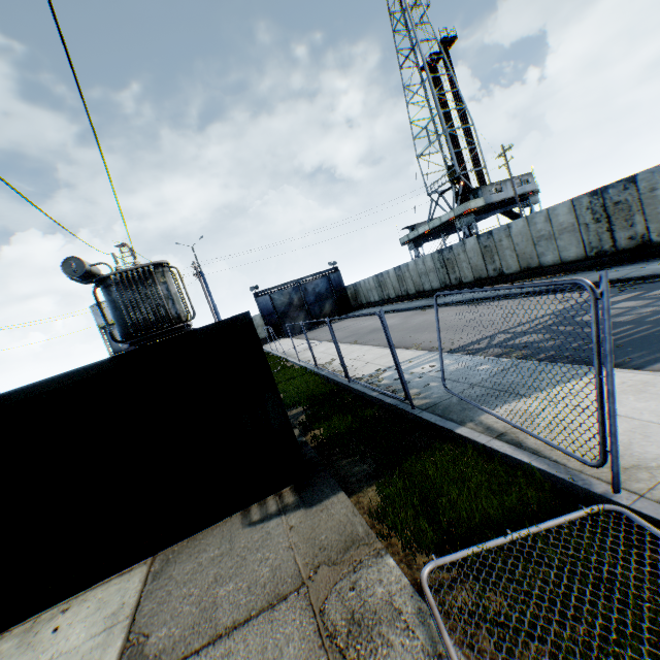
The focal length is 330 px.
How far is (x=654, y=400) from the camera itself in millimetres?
4527

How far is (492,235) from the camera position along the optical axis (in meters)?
20.0

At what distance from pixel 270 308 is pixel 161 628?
36.3m

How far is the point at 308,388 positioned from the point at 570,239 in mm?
14579

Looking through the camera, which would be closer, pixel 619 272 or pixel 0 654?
pixel 0 654

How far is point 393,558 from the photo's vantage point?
3.68 metres

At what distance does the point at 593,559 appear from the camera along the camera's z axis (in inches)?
110

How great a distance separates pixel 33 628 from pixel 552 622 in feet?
19.8

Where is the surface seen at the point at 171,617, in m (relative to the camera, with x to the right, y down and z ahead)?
(-1.77, 3.21, 3.69)

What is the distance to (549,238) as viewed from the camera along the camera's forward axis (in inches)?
664

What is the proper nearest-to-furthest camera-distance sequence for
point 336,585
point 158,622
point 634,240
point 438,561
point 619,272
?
point 438,561
point 336,585
point 158,622
point 619,272
point 634,240

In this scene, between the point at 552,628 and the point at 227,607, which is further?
the point at 227,607

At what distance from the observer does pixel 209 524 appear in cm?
523

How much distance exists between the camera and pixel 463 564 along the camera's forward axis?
315 centimetres

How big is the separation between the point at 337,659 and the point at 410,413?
4548 mm

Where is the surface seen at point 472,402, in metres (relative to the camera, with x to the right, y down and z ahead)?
(2.52, 1.28, 5.82)

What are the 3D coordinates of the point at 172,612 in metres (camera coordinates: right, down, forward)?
(-1.79, 3.21, 3.76)

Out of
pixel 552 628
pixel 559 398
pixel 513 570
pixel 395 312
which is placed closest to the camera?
pixel 552 628

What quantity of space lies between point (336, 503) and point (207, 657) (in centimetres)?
211

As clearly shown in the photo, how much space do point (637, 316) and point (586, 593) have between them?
8.55m

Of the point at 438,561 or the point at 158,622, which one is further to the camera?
the point at 158,622

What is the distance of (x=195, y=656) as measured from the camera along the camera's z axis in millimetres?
3133

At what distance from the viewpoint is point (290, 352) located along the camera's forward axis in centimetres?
2350
